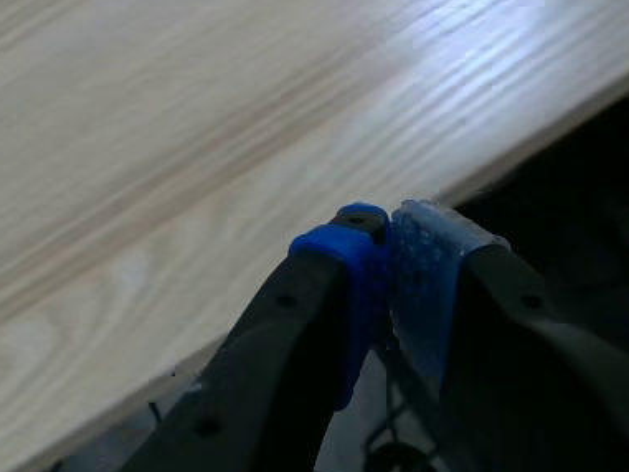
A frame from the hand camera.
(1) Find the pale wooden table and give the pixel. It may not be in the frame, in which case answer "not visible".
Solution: 137,43
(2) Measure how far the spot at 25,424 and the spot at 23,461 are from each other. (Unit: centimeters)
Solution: 0.9
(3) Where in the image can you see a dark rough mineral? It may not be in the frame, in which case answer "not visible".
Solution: not visible
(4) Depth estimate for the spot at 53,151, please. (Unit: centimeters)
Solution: 20.2
